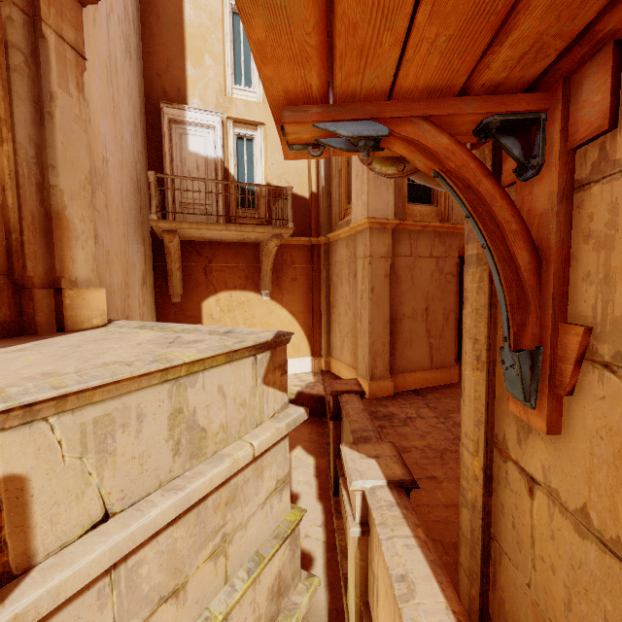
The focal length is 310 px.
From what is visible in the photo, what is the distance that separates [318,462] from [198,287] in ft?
20.0

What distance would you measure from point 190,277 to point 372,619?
29.0 feet

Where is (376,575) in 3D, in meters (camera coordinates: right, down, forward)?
(0.53, 2.13, 2.50)

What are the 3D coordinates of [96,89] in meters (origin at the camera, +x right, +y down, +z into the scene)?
(-3.64, -3.76, 5.29)

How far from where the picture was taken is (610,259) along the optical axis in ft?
3.73

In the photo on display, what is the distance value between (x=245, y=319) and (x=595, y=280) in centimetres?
956

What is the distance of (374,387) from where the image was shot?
8.09 meters

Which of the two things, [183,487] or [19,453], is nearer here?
[19,453]

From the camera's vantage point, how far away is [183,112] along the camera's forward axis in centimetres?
897

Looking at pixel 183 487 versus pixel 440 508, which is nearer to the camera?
pixel 183 487

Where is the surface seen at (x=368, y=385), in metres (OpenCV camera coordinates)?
(1.49, 1.92, 8.03)

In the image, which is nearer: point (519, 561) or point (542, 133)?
point (542, 133)

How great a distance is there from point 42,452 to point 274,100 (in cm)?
207

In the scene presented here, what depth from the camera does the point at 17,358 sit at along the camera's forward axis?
2473mm

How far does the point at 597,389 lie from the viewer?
3.94ft

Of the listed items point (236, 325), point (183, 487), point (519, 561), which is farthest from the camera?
point (236, 325)

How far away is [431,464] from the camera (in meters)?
5.07

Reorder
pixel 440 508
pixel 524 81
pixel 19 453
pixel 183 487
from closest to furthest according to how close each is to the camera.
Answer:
pixel 524 81
pixel 19 453
pixel 183 487
pixel 440 508

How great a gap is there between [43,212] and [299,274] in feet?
24.5

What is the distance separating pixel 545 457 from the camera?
150cm

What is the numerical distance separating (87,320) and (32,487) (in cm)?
340

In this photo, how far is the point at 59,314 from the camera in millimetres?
3982

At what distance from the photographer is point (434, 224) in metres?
8.54
